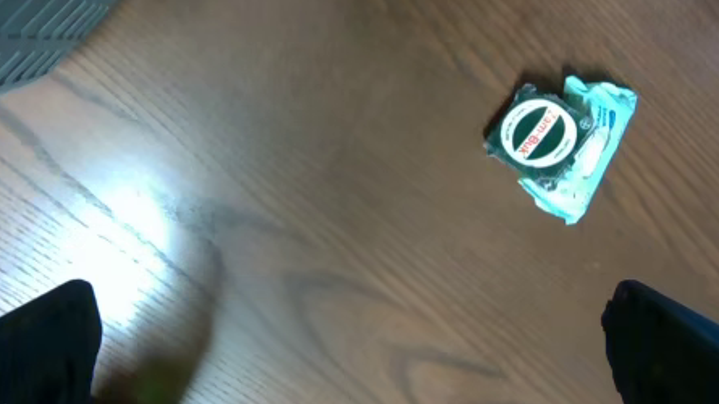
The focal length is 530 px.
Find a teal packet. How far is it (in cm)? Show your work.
Position in the image: (555, 136)
Edges: (528, 191), (582, 82)
Size in pixels = sqrt((582 - 528)^2 + (191 - 82)^2) = 122 px
Actual size: about 10.1 cm
Distance = focal length * actual size / size in pixels = 530 * 10.1 / 122 = 43.9 cm
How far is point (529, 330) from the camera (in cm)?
46.6
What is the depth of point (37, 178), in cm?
37.6
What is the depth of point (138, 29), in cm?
37.9
